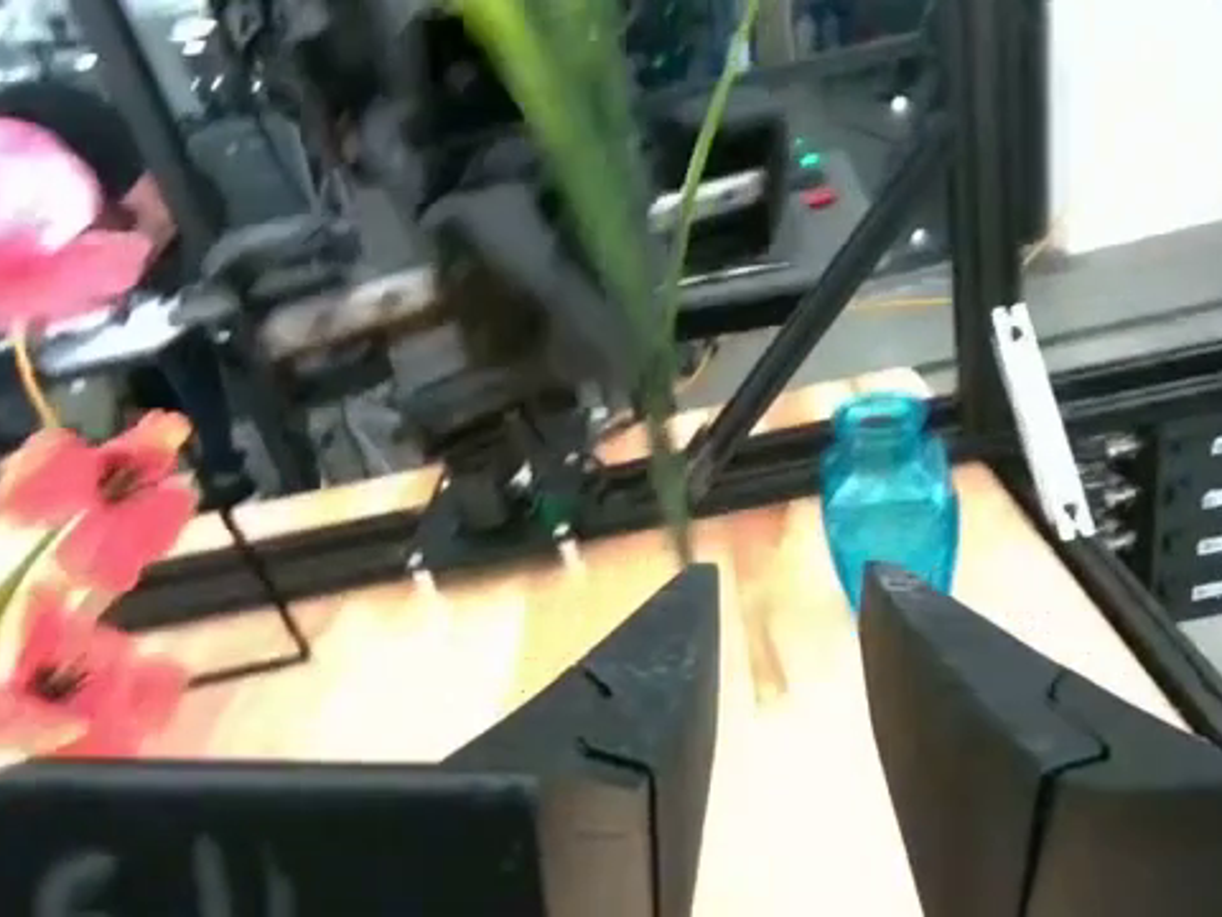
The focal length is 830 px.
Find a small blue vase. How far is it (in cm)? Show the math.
Position in the image: (887, 475)
Opposite edges: (824, 512), (951, 483)
Apparent size = sqrt((951 - 824)**2 + (512 - 483)**2) = 130 px
Physical size ~ 6.4 cm
Depth = focal length * physical size / apparent size = 830 * 6.4 / 130 = 40.9 cm
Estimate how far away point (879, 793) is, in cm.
37.4
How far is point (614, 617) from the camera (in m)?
0.52
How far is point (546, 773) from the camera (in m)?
0.06
